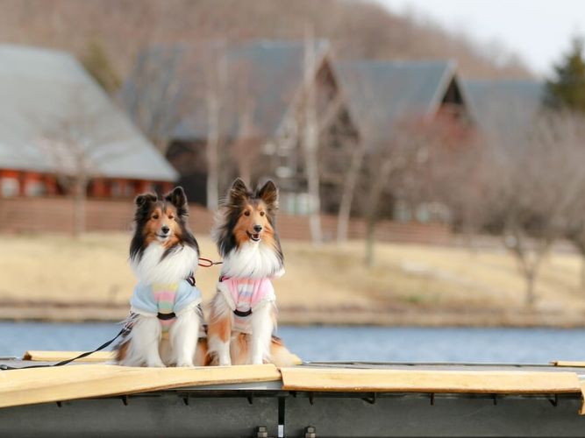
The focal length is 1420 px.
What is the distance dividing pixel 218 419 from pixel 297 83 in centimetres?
5306

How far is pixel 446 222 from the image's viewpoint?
72967 millimetres

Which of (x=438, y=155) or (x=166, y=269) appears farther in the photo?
(x=438, y=155)

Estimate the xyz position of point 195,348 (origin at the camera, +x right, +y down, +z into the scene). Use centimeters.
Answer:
(-88, 117, 1281)

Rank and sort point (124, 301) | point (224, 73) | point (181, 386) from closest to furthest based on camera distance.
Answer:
point (181, 386), point (124, 301), point (224, 73)

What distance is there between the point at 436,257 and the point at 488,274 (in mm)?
3180

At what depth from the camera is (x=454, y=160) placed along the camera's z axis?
221 feet

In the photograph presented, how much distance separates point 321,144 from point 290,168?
15.6 ft

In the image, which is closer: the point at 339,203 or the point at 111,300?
the point at 111,300

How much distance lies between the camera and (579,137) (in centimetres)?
6702

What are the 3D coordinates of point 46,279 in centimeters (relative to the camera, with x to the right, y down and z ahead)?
(-820, 200, 4720)

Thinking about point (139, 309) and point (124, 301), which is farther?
point (124, 301)

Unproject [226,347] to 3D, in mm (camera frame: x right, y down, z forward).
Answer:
(-594, 1160, 12790)

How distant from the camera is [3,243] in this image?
165 feet

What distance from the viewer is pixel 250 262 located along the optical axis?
12.7m

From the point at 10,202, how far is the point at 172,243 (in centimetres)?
4368

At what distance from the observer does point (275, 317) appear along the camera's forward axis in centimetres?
1304

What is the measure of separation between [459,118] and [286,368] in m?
64.2

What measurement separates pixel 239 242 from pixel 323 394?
1580 mm

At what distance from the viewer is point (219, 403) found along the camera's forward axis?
41.6ft

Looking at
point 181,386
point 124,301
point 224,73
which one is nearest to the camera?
point 181,386

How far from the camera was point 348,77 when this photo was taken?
70.2 meters

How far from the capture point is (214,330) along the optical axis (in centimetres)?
1287
